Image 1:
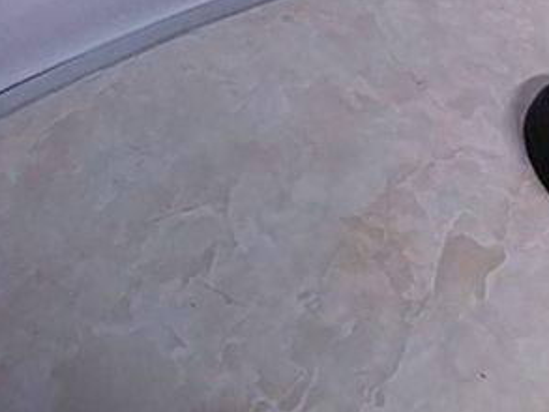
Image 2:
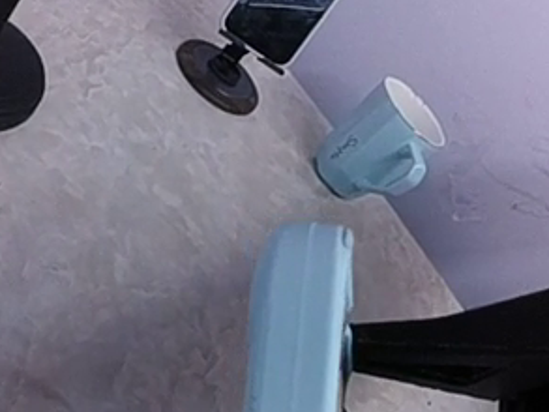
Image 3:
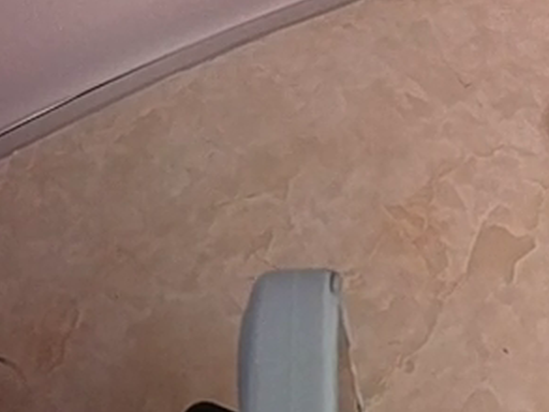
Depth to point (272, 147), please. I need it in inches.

14.2 inches

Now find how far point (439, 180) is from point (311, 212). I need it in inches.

2.8 inches

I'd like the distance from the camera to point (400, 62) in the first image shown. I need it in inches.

14.3 inches

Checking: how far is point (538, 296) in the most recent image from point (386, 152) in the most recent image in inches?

4.4 inches

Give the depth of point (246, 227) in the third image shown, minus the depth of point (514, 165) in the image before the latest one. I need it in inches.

-15.4 inches

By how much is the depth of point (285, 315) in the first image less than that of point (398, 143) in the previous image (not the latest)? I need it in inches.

12.4 inches

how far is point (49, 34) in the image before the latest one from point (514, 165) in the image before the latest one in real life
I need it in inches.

20.2 inches

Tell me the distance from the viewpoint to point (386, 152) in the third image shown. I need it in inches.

14.1 inches

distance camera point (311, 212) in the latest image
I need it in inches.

13.3 inches

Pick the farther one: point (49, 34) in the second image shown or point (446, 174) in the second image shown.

Point (446, 174) in the second image shown

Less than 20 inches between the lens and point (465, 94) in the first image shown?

Yes

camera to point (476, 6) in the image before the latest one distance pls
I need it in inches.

27.9 inches

